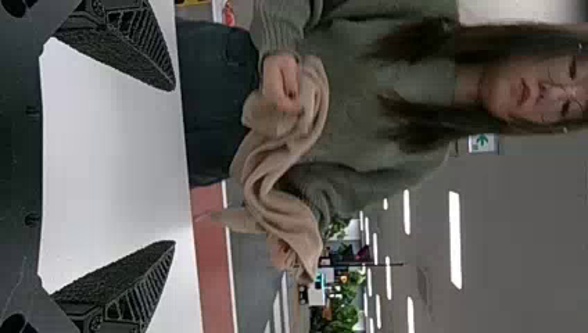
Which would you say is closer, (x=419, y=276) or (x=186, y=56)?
(x=186, y=56)

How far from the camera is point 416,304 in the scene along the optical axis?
231.01 inches

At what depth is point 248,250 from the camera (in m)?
3.995

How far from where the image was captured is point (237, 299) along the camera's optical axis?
3.431 m

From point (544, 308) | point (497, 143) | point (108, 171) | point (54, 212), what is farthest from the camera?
point (497, 143)

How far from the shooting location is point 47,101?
29.0 centimetres

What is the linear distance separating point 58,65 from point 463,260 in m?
4.380

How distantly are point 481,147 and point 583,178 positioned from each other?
920mm

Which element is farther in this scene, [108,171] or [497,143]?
[497,143]

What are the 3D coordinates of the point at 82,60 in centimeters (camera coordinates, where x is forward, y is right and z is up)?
(33.4, -23.8, 11.8)

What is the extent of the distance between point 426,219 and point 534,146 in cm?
298.1

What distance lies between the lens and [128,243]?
1.271 feet

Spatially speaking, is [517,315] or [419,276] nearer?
[517,315]

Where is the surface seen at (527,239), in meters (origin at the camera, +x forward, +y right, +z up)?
(2.501, 1.965, -0.624)

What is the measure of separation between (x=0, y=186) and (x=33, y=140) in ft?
0.054

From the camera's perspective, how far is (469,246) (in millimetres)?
3562

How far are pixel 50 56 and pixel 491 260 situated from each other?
3.778 metres

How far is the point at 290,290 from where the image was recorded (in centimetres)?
660.3

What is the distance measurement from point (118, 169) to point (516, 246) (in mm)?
3261

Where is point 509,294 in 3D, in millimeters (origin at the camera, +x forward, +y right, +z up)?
(2792, 2024, -1218)

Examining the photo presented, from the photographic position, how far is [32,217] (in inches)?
3.79

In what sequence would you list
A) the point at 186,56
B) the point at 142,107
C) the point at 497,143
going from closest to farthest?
the point at 142,107
the point at 186,56
the point at 497,143

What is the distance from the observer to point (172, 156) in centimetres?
51.5
